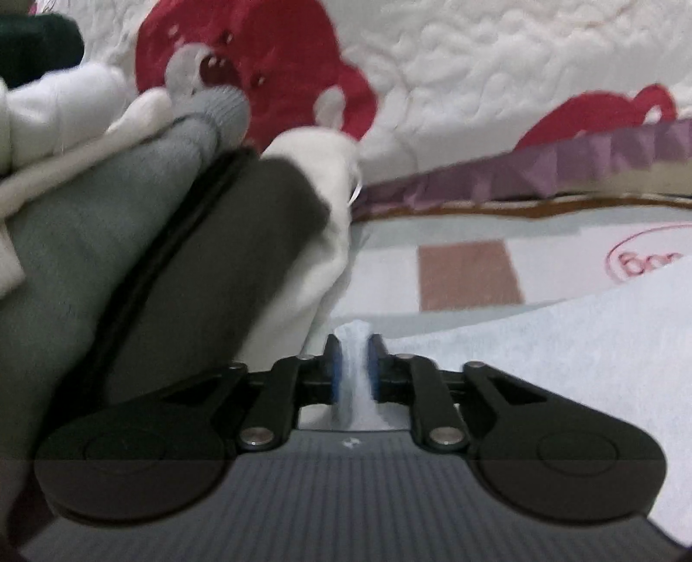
The segment joining the checked sheet at (x=467, y=276) and the point at (x=450, y=14) has a length of 0.222 metres.
The depth of the point at (x=203, y=381) is 0.082 metres.
From the camera's viewpoint, the farther of the point at (x=177, y=186) and the checked sheet at (x=467, y=276) is the checked sheet at (x=467, y=276).
Along the camera's viewing axis, the point at (x=427, y=308) is 0.222 metres out.
The distance between the camera and the point at (x=468, y=298) comes out to 0.222 metres.
